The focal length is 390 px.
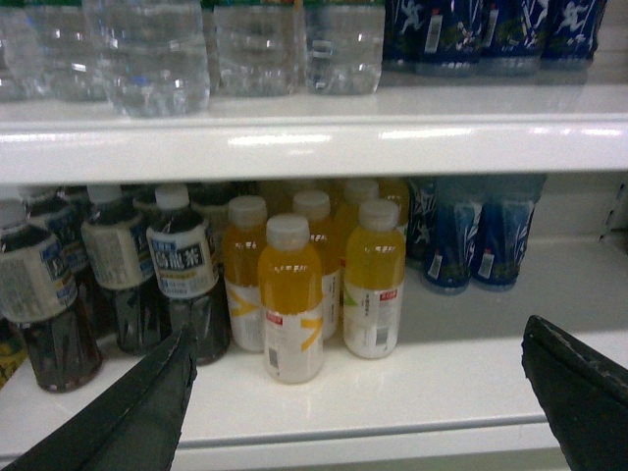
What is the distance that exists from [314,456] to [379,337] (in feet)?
0.45

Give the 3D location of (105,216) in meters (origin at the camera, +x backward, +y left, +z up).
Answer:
(-0.386, 0.217, 0.027)

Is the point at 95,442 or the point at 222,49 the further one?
the point at 222,49

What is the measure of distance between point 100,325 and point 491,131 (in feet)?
1.57

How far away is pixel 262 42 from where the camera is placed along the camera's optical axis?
282 millimetres

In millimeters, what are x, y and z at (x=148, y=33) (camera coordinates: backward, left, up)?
(-216, 98, 118)

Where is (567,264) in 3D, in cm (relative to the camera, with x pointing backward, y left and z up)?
(-64.4, -40.6, -3.5)

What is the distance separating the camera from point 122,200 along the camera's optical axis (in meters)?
0.40

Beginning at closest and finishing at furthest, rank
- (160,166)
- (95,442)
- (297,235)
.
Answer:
(95,442) < (160,166) < (297,235)

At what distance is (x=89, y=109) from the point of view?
0.861ft

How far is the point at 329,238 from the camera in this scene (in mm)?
425

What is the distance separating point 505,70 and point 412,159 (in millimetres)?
285

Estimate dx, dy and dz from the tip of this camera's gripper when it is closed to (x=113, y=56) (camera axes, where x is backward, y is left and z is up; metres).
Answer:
(-0.121, 0.130, 0.131)

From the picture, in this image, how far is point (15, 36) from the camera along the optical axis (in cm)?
27.4

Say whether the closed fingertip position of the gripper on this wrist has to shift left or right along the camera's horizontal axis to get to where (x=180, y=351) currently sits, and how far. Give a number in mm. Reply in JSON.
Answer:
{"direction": "left", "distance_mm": 41}

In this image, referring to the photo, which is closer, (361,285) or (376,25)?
(376,25)

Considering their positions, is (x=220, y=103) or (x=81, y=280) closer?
(x=220, y=103)

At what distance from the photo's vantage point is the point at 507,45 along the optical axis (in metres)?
0.42

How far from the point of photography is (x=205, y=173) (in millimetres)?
227

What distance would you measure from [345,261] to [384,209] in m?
0.07

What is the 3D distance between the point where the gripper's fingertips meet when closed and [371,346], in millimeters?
356

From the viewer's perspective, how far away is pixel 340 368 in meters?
0.45

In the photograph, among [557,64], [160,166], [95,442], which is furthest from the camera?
[557,64]

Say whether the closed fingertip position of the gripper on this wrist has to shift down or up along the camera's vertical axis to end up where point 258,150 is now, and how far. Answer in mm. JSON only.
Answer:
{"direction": "up", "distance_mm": 77}

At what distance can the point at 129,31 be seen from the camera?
215 millimetres

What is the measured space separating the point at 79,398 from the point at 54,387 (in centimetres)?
2.9

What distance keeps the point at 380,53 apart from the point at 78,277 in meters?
0.40
